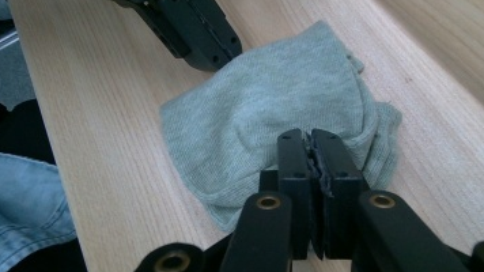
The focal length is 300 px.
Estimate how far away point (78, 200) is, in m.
0.133
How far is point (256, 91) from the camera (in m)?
0.107
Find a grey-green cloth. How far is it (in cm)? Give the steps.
Location: (290, 86)
Edges: (181, 175), (371, 96)
Apparent size = sqrt((371 - 181)**2 + (175 - 96)**2) = 206 px
Real size ~ 7.2 cm
Depth = focal length * real size / apparent size = 300 * 7.2 / 206 = 10.5 cm
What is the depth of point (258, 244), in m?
0.052
